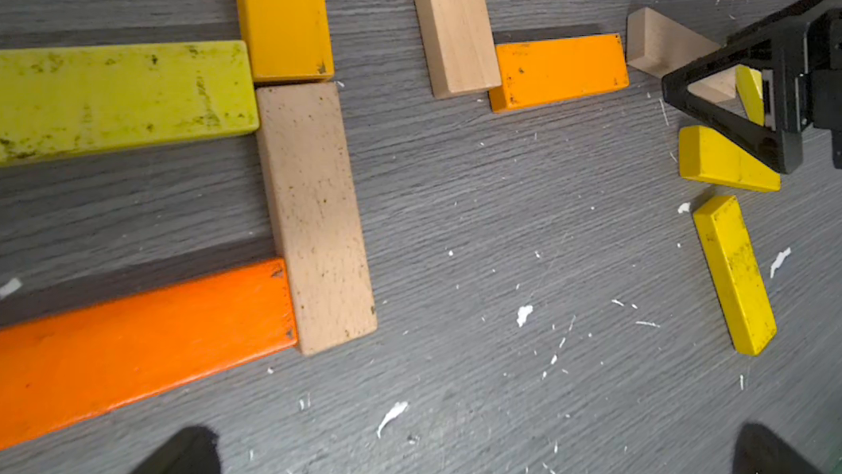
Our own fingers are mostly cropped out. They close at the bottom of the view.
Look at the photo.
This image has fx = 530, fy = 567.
the orange plank at (36,376) lateral side relative to the gripper	left
the short tan plank at (301,137) alignment move from the tool axis (centimeters; use signs: + is right and down)	(-5.7, -0.7)
the orange plank at (36,376) offset from the jaw tips along pointing direction (centimeters)	4.3
